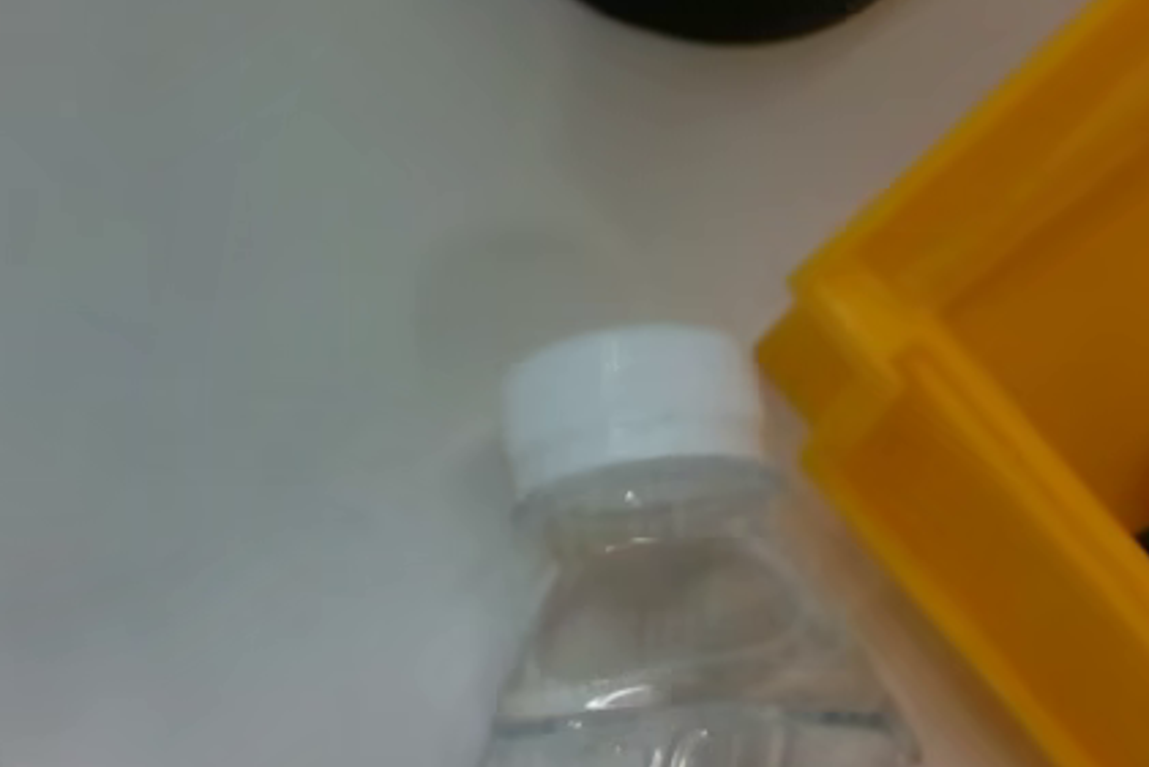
How long is the cap @ (659,388) physically in centimetres? A rough figure will do. -> approximately 3 centimeters
teleop here, will the cap @ (659,388) fit between the pads at 3 centimeters open? Write 1 for yes and 0 for no. -> 1
